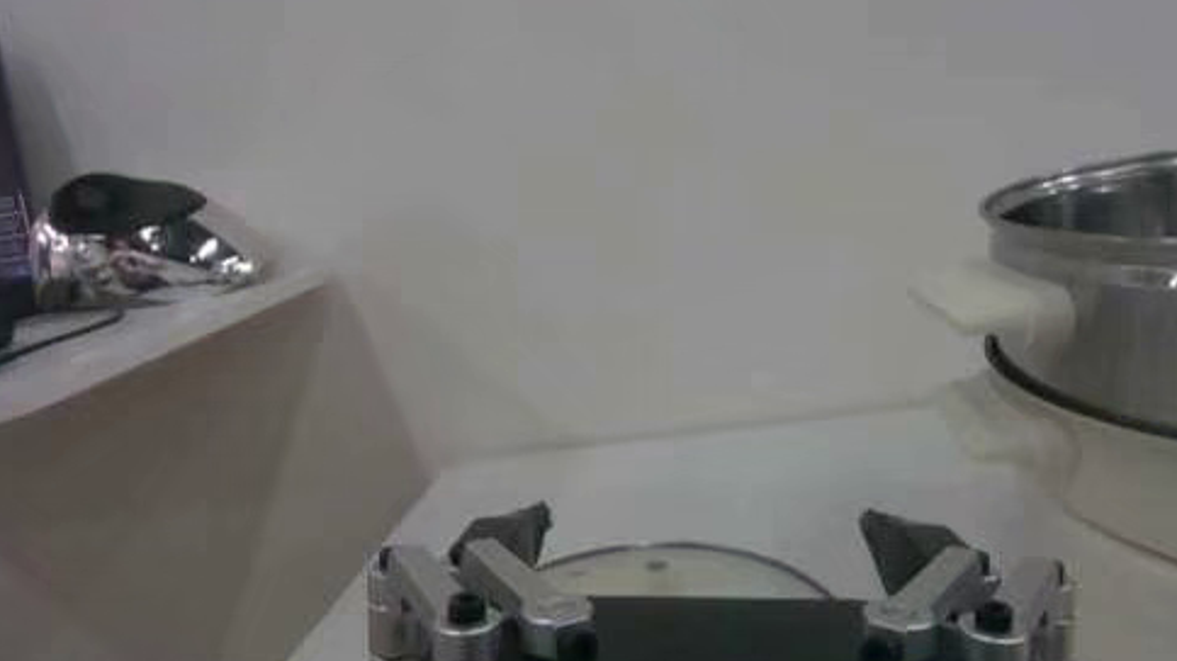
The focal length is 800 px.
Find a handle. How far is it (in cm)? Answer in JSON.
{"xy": [983, 297], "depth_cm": 34.6}
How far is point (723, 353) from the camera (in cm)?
74.2
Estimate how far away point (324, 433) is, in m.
0.80
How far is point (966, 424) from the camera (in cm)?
38.6
